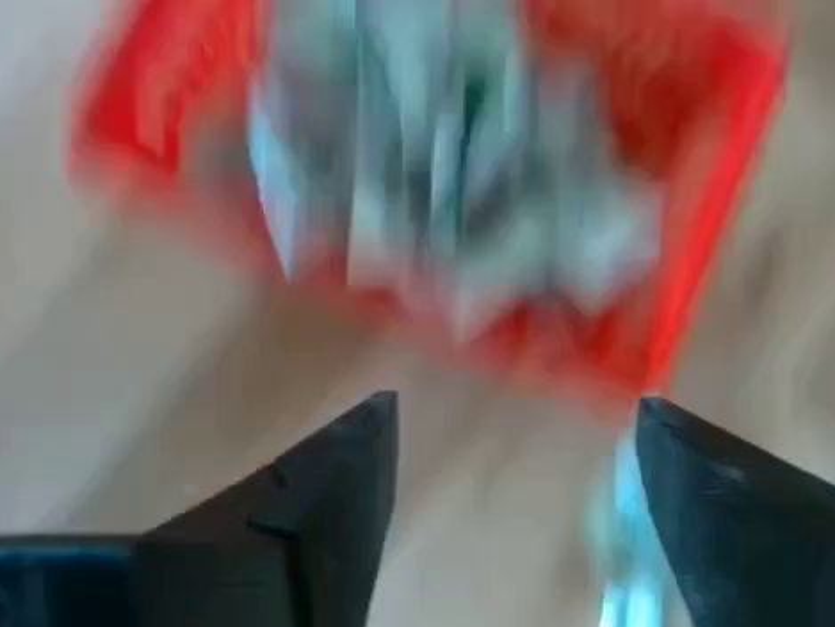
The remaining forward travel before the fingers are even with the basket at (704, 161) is 0.079 m.
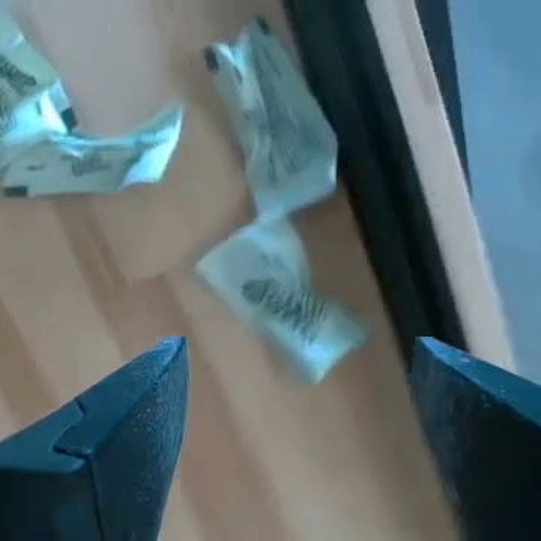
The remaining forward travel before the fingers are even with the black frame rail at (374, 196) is 0.071 m.
